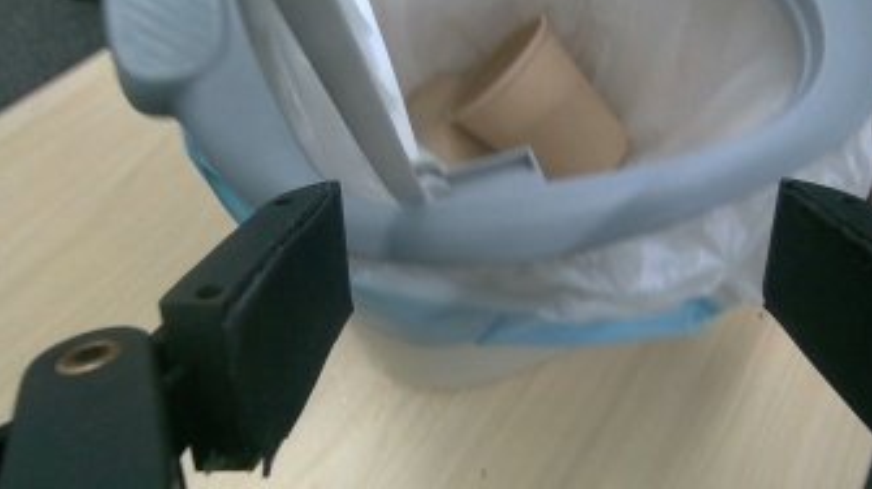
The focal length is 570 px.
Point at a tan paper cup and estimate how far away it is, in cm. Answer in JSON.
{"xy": [532, 105], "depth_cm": 29.5}
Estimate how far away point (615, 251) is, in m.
0.133
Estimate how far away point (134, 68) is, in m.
0.129
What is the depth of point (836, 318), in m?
0.079
